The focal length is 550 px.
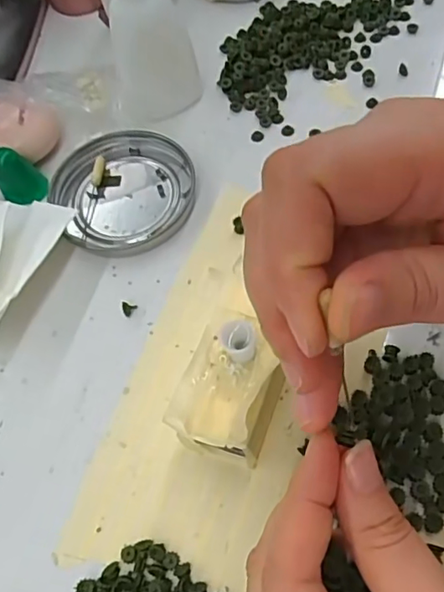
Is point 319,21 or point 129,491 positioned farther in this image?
point 319,21

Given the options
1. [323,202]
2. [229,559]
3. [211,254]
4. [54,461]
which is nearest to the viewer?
[323,202]

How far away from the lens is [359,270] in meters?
0.13

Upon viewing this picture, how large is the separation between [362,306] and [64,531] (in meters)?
0.18

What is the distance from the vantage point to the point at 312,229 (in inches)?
4.82

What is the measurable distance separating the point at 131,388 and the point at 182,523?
0.07 meters

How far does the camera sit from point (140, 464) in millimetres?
246

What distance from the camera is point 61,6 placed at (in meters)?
0.41

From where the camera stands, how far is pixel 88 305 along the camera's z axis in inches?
11.45

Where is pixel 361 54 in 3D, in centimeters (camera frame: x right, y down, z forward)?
(8.7, -14.8, 34.7)

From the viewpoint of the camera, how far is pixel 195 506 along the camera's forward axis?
234 millimetres

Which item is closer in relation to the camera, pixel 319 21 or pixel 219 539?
pixel 219 539

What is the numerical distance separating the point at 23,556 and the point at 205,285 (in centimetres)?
14.0

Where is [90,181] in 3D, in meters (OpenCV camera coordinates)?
(-0.072, -0.063, 0.328)

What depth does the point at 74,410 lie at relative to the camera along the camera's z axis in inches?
10.43

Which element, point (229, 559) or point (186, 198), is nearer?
point (229, 559)

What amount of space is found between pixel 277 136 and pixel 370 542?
24.3cm

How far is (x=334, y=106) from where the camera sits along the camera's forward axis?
13.08 inches

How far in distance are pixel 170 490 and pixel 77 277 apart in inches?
4.81

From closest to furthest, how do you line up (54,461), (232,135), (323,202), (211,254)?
(323,202), (54,461), (211,254), (232,135)

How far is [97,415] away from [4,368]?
0.06 meters

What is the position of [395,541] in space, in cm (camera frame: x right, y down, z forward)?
(4.9, 7.0, 14.5)

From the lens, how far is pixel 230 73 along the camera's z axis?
350 millimetres
